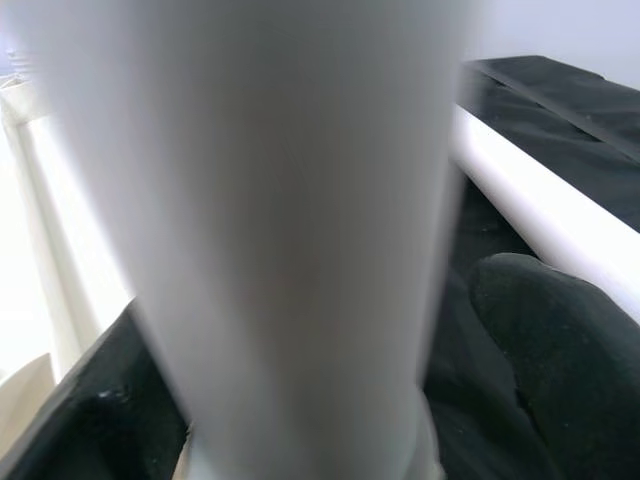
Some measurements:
Operator: Is it the case that the spot at pixel (203, 53) lies farther from the camera than the spot at pixel (529, 263)? Write 1 for yes and 0 for no.
Robot: 0
Operator: Tell me the distance between the camera and the spot at pixel (310, 285).
Robot: roughly 5.9 cm
Operator: What depth does the camera see the spot at pixel (385, 69) at?
Robot: roughly 7.5 cm
Operator: Estimate the camera's range to the spot at pixel (164, 376).
Robot: roughly 6.6 cm
Operator: how far is the spot at pixel (529, 263) from the spot at pixel (385, 69) in real life
Robot: roughly 4.7 cm
Operator: Please estimate how far the spot at pixel (203, 53) lies from the spot at pixel (235, 67).
Robot: roughly 0.7 cm
